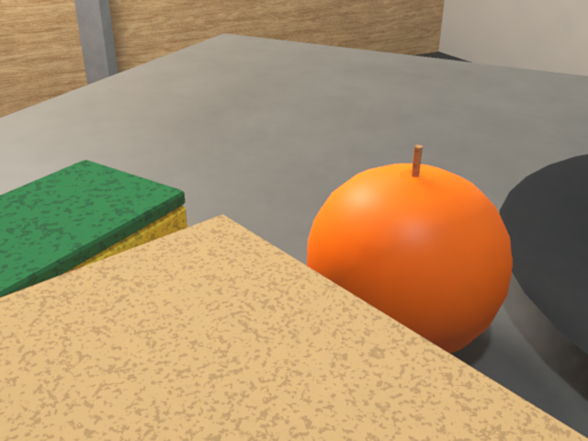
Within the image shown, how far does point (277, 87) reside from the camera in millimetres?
501

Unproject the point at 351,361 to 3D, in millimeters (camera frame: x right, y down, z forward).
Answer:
(14, 34, 154)

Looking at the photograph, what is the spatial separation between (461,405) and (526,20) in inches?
118.59

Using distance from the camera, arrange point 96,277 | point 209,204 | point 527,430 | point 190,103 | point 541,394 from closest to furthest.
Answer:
1. point 527,430
2. point 96,277
3. point 541,394
4. point 209,204
5. point 190,103

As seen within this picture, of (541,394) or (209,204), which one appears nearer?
(541,394)

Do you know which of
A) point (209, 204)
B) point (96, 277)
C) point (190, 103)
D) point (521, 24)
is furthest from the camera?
point (521, 24)

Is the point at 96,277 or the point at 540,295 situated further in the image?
the point at 540,295

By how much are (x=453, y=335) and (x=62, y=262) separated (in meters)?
0.13

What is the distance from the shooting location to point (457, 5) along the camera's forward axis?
3169mm

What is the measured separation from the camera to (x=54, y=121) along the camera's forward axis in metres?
0.43

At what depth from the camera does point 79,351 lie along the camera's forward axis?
157 mm

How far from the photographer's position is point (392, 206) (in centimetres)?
19.2

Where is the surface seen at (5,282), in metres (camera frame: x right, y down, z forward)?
(-0.089, 0.019, 0.195)

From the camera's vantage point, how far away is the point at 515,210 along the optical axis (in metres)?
0.28

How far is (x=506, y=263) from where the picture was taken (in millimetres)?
199

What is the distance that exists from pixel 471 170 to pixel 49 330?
10.42 inches

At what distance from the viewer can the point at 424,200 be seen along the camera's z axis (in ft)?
0.63

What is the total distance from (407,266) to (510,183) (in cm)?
18.7

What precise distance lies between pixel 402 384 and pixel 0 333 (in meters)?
0.10

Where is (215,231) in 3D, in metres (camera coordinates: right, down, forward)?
(-0.026, 0.004, 0.209)

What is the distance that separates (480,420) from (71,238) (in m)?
0.15

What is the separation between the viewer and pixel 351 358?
155 mm
